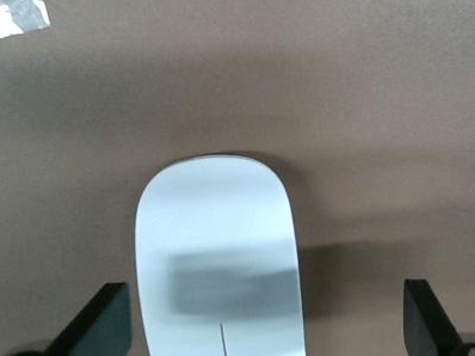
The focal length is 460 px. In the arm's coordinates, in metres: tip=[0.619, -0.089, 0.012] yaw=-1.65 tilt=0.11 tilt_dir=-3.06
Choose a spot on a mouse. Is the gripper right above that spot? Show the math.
Mouse: at (224, 271)
Where the gripper would land: (270, 282)
Offset right in the picture ≈ -0.016 m
Offset up in the picture ≈ 0.005 m
Picture right, in the arm's axes = (cos(yaw), sin(yaw)) = (cos(-1.65), sin(-1.65)) = (-0.079, -0.997)
Picture up, in the arm's axes = (-sin(yaw), cos(yaw)) = (0.997, -0.079)
Move = offset right * picture right + offset up * picture up = -0.016 * (-0.079, -0.997) + 0.005 * (0.997, -0.079) = (0.006, 0.016) m
Goal = tip + move = (0.619, -0.089) + (0.006, 0.016) = (0.625, -0.073) m
Distance to move = sqrt(0.006^2 + 0.016^2) = 0.017 m
Lined up (within 0.02 m)? 0.017 < 0.02, so yes
